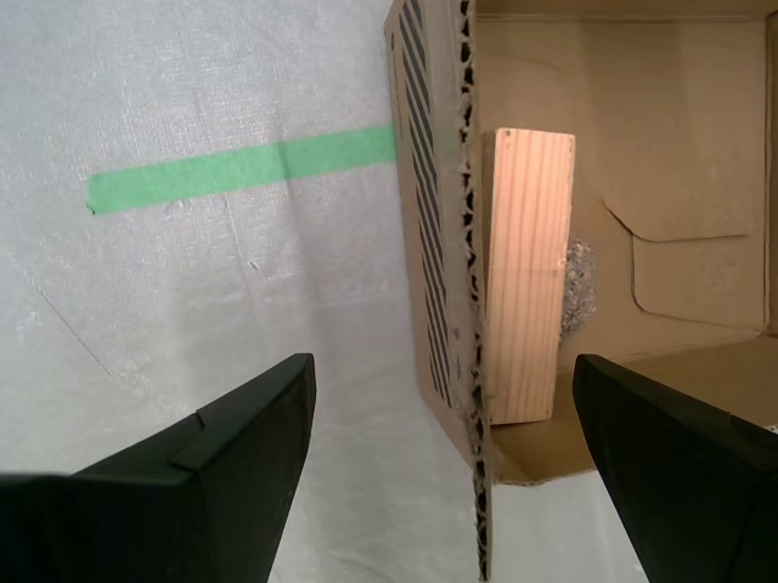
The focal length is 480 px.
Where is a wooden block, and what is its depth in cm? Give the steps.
Location: (530, 181)
Edges: (515, 422), (531, 132)
Size in pixels = √((531 - 515)² + (422 - 132)²) = 290 px
Actual size ≈ 12.2 cm
Distance = focal length · actual size / size in pixels = 480 · 12.2 / 290 = 20.2 cm
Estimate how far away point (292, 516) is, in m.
0.257
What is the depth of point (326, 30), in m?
0.237
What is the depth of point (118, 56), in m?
0.219
